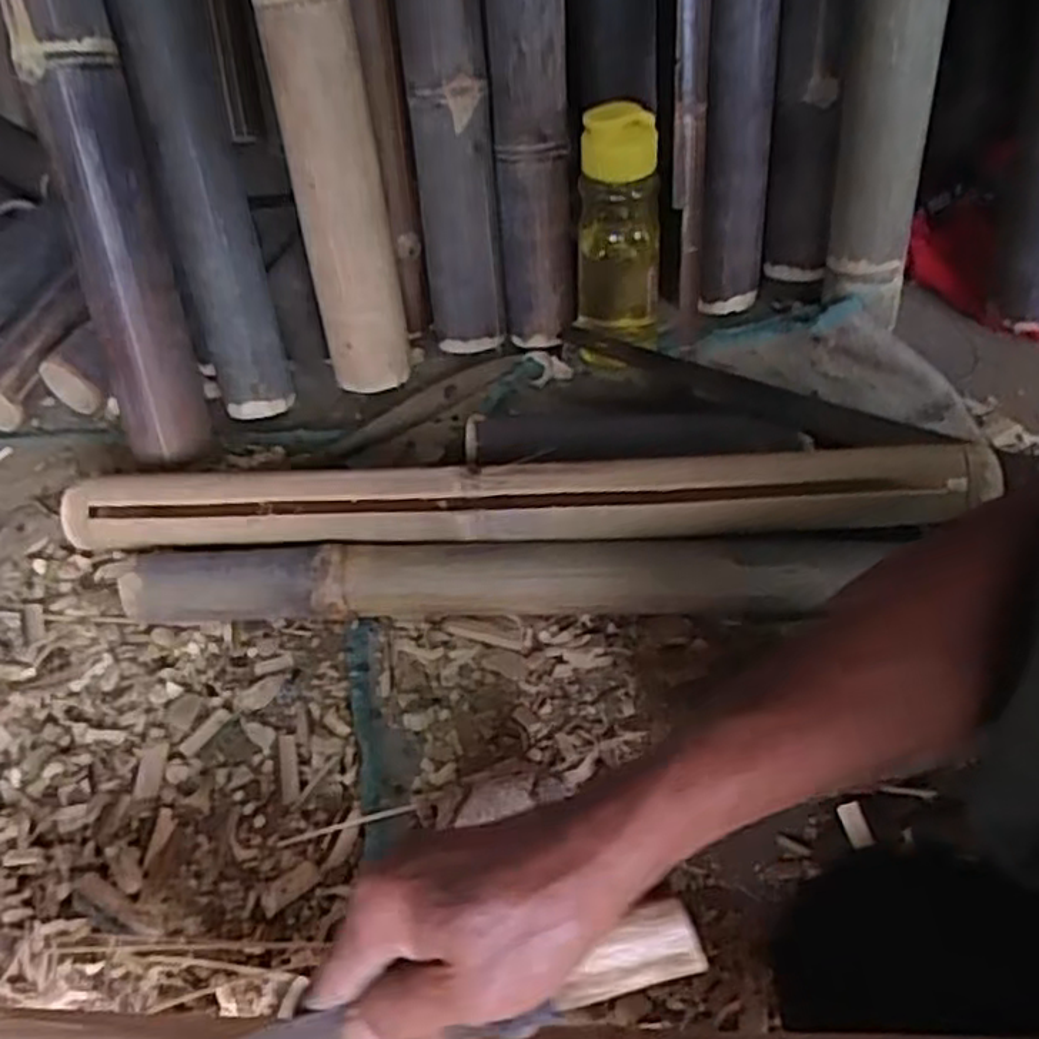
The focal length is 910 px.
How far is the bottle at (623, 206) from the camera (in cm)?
76.2
